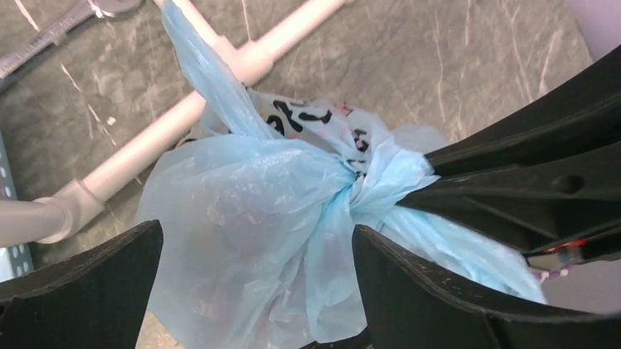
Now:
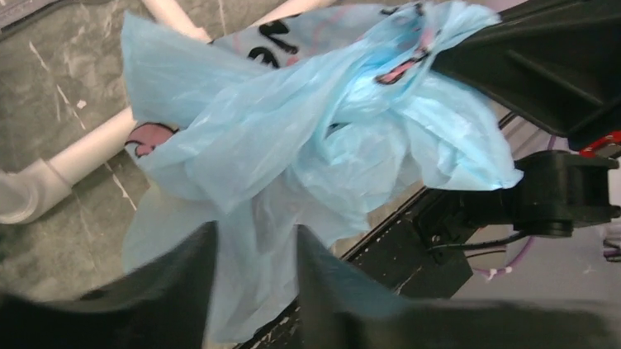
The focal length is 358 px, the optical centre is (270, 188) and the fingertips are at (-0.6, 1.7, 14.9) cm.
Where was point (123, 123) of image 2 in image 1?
[149, 139]
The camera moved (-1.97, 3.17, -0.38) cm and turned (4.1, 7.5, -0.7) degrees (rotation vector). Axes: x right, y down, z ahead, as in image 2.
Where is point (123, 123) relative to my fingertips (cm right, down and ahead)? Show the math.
Same point in image 1: (149, 139)
Lens distortion: small
Corrected for the turn = (149, 139) rotated by (-4.1, -7.5, 0.7) degrees = (96, 161)
Disparity in y = 161 − 123 = 38 px
Pixels from centre = 161 − 188 = -27 px
Depth = (focal length × move down − pixels from centre × move ahead) ÷ disparity = (358 × 3.17 − (-27) × (-0.38)) ÷ 38 = (1134.86 − 10.26) ÷ 38 = 1124.6 ÷ 38 = 29.6 cm
Right of the camera = (x − centre x) × depth ÷ focal length = (123 − 270) × 29.6 ÷ 358 = -12.2 cm
Down from the camera = (y − centre y) × depth ÷ focal length = (123 − 188) × 29.6 ÷ 358 = -5.4 cm
Offset = (right, down, depth) − fingertips = (-12.2, -5.4, 29.6) − (-0.6, 1.7, 14.9) = (-11.6, -7.1, 14.7) cm
Would the fingertips close on that exact spot? no
